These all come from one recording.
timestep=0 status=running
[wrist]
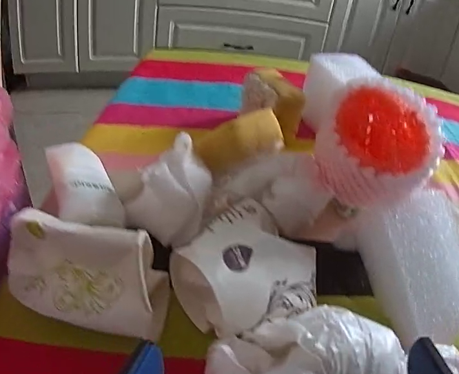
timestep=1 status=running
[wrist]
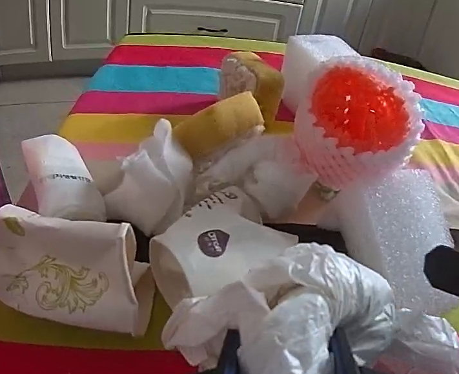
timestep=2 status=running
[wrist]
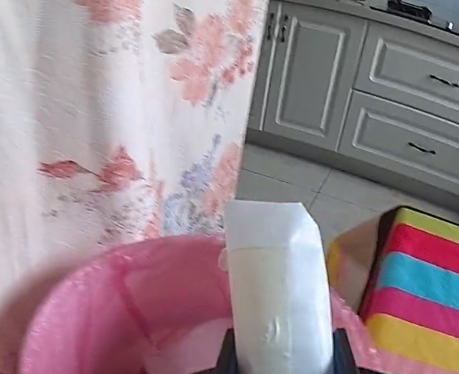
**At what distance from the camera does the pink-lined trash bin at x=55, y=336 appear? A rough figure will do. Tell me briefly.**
Depth: 27 cm.

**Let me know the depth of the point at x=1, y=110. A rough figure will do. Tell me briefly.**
Looks like 24 cm.

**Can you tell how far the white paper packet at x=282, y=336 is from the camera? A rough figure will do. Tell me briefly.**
It's about 10 cm away.

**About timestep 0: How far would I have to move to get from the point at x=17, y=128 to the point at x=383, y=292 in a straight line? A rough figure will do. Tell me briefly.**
Around 175 cm, point to point.

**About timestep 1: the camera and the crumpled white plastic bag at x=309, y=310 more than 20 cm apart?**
no

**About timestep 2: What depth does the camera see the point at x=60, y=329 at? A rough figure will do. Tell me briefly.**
Roughly 27 cm.

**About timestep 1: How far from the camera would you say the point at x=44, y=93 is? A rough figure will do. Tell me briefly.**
About 169 cm.

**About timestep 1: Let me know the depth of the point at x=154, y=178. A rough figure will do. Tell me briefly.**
Estimated at 21 cm.

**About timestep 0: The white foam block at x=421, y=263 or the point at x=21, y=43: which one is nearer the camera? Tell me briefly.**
The white foam block at x=421, y=263 is closest.

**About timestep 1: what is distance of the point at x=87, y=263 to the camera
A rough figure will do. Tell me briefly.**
Its depth is about 17 cm.

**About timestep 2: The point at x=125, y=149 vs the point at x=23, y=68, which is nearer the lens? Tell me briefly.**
Looks like the point at x=23, y=68.

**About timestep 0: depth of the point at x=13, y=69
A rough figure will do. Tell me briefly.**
Around 179 cm.

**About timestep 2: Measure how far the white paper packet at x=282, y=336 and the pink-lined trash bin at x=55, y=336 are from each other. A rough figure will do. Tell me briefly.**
Approximately 24 cm.

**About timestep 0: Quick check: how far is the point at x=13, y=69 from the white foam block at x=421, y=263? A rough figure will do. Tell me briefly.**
Around 213 cm, point to point.

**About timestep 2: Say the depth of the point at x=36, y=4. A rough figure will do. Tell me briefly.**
Around 23 cm.

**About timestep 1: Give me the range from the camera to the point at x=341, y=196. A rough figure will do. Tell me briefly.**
About 21 cm.

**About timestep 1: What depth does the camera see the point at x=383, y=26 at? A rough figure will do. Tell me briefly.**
165 cm.

